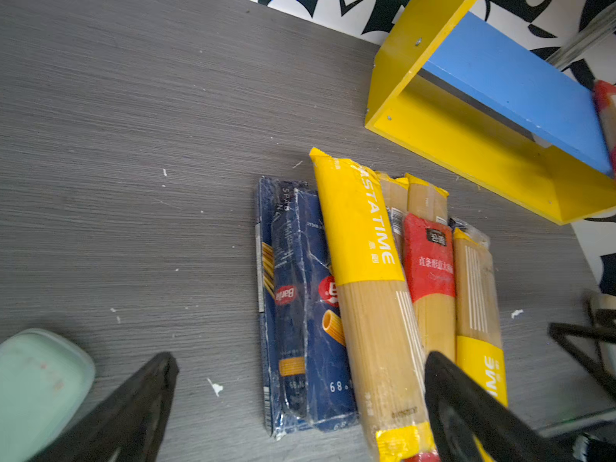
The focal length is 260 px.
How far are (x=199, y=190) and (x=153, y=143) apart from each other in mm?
86

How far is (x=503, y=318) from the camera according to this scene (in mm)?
457

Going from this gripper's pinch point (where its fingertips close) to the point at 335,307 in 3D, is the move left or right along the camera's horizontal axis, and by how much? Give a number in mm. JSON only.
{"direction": "right", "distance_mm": 31}

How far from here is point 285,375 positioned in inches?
9.55

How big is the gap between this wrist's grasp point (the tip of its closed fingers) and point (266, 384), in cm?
20.6

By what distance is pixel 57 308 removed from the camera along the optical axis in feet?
0.802

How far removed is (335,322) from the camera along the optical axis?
25.3 cm

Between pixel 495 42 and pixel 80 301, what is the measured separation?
27.44 inches

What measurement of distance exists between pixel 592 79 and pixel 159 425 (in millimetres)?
1023

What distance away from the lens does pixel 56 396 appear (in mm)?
201

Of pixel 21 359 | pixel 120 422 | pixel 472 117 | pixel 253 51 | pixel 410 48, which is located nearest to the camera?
pixel 120 422

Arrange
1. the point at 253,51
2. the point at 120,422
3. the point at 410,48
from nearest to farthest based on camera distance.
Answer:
the point at 120,422 → the point at 410,48 → the point at 253,51

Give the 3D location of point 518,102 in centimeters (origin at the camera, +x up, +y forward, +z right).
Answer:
(18.6, 40.8, 32.5)

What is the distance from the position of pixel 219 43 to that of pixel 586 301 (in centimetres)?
84.2

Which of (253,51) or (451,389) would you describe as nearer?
(451,389)

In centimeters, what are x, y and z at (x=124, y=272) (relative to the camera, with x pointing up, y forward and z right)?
(-4.2, 27.4, -20.1)

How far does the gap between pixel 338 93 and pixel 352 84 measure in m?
0.045

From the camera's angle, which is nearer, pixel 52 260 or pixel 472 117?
pixel 52 260

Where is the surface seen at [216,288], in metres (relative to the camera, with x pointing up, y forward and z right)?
(-0.063, 0.304, -0.109)

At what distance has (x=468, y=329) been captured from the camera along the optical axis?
1.141 ft

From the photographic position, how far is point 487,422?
0.215 feet

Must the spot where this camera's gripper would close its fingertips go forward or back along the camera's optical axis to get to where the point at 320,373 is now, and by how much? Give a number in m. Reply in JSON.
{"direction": "forward", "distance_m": 0.131}

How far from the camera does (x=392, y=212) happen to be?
40.2cm

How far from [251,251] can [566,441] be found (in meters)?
0.545

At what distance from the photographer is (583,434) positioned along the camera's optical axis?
0.420 meters

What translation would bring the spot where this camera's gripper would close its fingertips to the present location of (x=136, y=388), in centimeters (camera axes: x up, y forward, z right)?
(0.4, -2.0, -4.6)

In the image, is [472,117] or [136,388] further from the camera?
[472,117]
